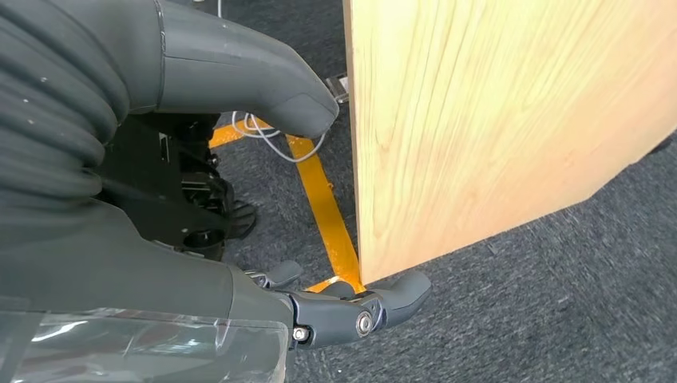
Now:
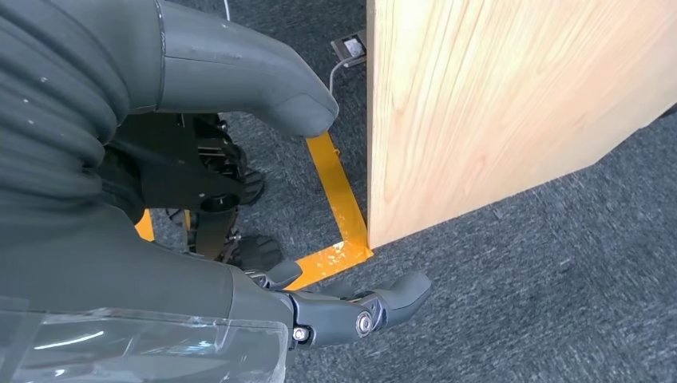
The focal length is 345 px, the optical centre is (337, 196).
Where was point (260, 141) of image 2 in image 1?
[254, 174]
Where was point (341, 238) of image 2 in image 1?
[333, 273]
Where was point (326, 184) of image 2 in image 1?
[319, 218]
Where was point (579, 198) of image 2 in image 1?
[574, 233]
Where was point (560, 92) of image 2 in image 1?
[546, 129]
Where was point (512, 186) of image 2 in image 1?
[505, 221]
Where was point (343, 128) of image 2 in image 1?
[337, 162]
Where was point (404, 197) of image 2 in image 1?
[395, 232]
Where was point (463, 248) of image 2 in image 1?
[458, 284]
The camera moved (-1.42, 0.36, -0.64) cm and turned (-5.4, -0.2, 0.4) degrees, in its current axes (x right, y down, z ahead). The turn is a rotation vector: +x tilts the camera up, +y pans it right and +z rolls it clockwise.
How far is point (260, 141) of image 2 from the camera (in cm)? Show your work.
Match in image 1: (254, 174)
Lens distortion: small
Without the rotation = (254, 174) rotated by (5.4, 0.2, -0.4) degrees = (254, 142)
Shift in x = 254 − 260 = -6 px, too small to triangulate
Depth by eye ≈ 87.2 cm
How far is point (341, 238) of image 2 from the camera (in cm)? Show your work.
Match in image 1: (333, 273)
Lens distortion: small
Without the rotation = (333, 273) rotated by (5.4, 0.2, -0.4) degrees = (335, 239)
Shift in x = 335 − 341 = -6 px, too small to triangulate
Depth by eye ≈ 76.1 cm
